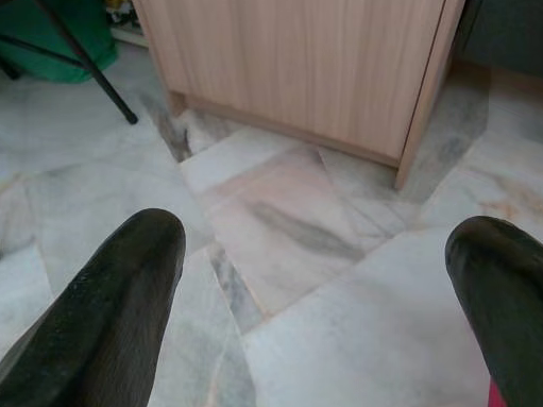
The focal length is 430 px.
**how far apart the marble floor located at (295,338) and the point at (524,202)
I need it in mm. Number only.**
542

**Is the marble floor located at (295,338) less than 1700 millimeters from the camera?**
yep

**How far is it from the point at (441,137) over to the point at (223,115), in mm? Number only.**
503

